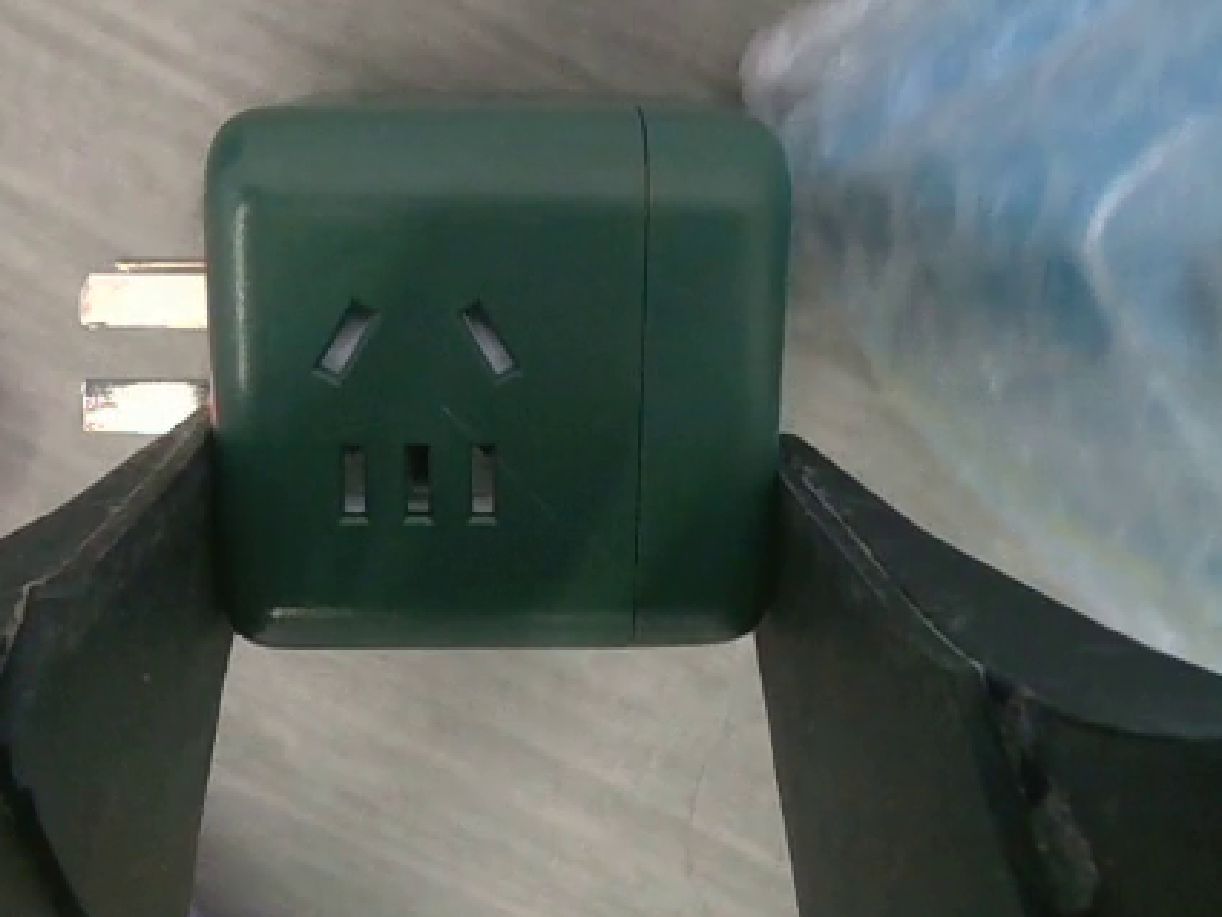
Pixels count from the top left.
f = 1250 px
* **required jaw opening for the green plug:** 5.5 cm
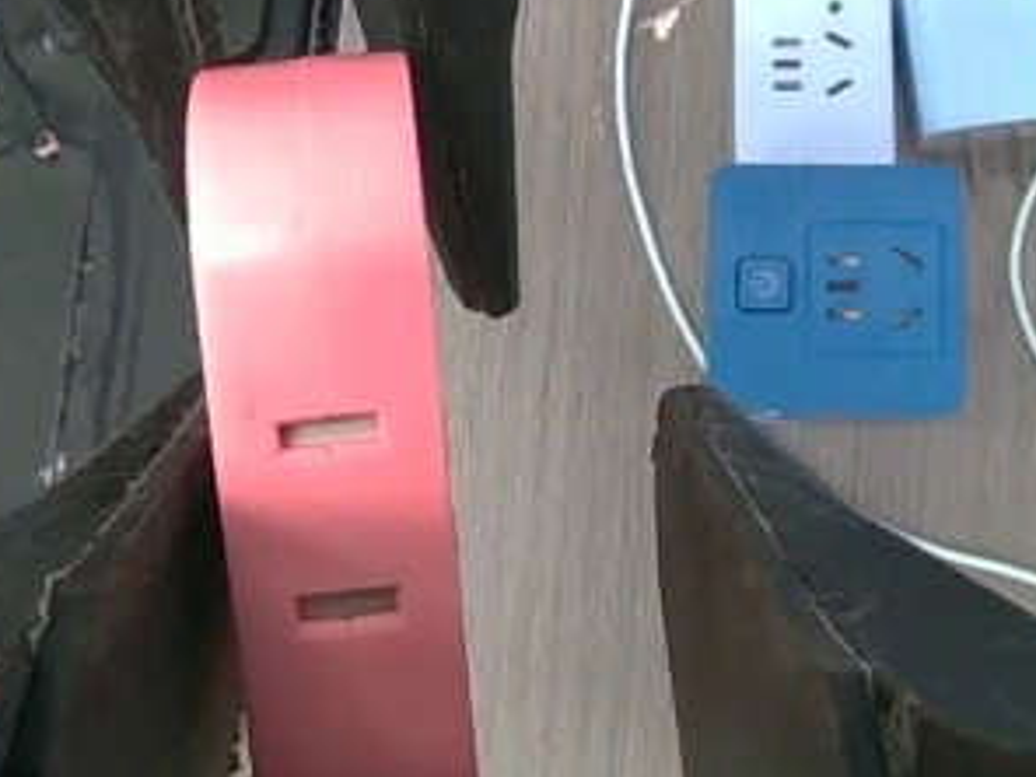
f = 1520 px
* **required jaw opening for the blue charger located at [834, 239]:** 5.9 cm
